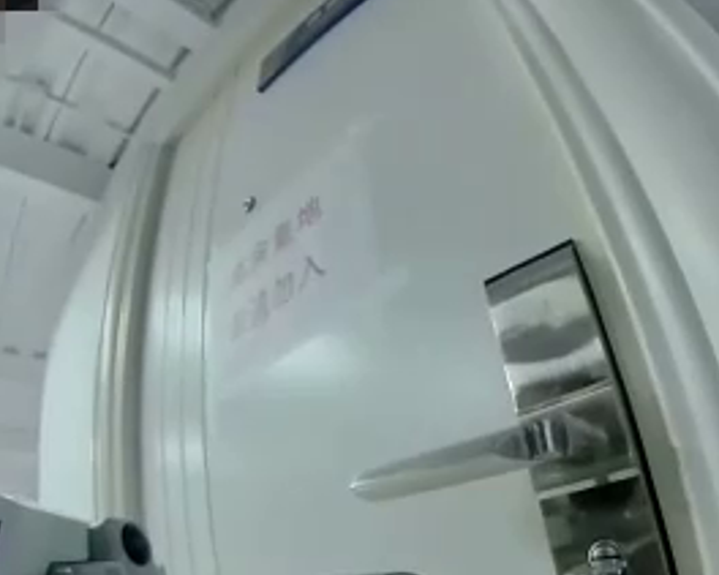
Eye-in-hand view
Q1. How far is the point at [382, 254] from the key at [605, 568]?
[A] 621 mm
[B] 297 mm
A1. [B]

Q2. Given the point at [382, 254] and the key at [605, 568], return the one closer to the camera.
[A] the key at [605, 568]
[B] the point at [382, 254]
A2. [A]

Q3. What distance separates the point at [213, 205] from the camera?
[A] 713 mm
[B] 1168 mm
A3. [A]

Q4. Find the distance between the point at [232, 224] and the camera.
[A] 5199 mm
[B] 2573 mm
[C] 1273 mm
[D] 630 mm
A4. [D]

